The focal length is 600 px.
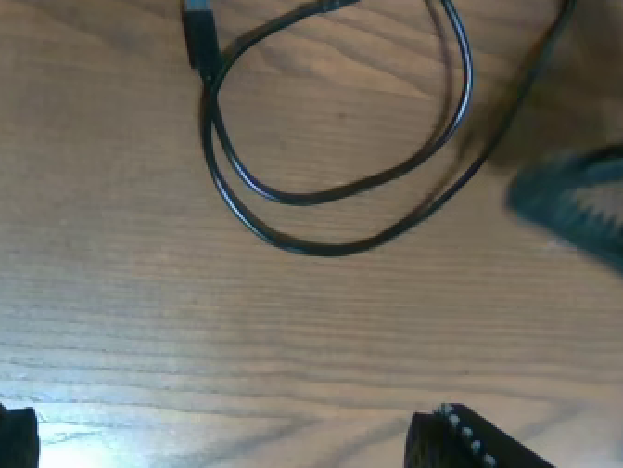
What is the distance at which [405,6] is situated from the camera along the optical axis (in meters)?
0.343

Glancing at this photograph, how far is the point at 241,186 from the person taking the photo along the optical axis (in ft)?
0.996

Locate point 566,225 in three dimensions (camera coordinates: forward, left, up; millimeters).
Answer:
(299, -117, 4)

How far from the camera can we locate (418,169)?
35.1 centimetres

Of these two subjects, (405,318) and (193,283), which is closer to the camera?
(193,283)

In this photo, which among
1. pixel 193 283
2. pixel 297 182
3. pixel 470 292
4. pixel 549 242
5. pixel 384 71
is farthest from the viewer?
pixel 549 242

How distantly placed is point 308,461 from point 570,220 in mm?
179

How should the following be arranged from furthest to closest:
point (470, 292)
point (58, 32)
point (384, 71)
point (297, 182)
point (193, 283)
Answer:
point (470, 292), point (384, 71), point (297, 182), point (193, 283), point (58, 32)

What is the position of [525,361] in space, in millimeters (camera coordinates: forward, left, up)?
(393, -129, -78)

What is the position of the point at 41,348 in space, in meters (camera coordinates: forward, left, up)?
(0.262, 0.123, -0.052)

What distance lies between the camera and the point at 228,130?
299mm

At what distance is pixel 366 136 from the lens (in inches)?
13.21

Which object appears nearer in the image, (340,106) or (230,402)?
(230,402)

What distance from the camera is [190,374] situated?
295 mm

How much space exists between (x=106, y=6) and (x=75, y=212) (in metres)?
0.098

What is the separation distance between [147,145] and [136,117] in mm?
14

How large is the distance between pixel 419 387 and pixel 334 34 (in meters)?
0.202

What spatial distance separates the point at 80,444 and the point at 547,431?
0.945ft

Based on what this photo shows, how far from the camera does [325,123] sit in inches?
12.75

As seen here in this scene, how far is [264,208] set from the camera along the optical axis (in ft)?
1.015

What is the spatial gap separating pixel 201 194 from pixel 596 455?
12.47 inches

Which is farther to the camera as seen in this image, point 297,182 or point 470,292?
point 470,292

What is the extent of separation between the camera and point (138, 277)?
281 mm
